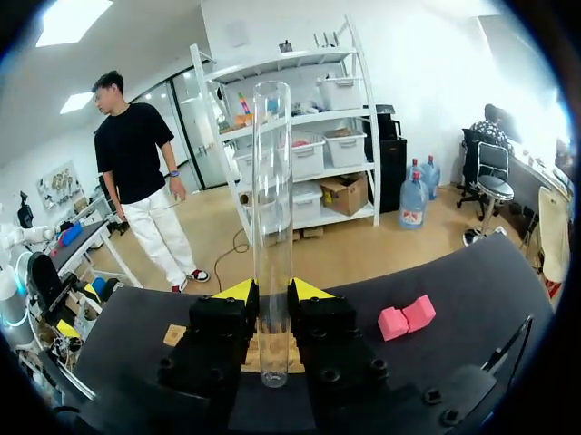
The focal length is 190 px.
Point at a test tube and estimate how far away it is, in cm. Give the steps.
Pixel: (270, 124)
Opposite edges: (252, 234), (291, 234)
Span in pixels = 291 - 252 = 39 px
Physical span ≈ 1.9 cm
Distance from the camera = focal length · physical span / span in pixels = 190 · 1.9 / 39 = 9.3 cm
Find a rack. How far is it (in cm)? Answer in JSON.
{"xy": [285, 67], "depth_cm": 131.1}
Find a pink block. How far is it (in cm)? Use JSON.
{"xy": [392, 322], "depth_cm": 20.4}
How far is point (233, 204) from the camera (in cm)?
263.7
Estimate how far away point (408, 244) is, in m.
1.278
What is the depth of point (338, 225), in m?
1.722
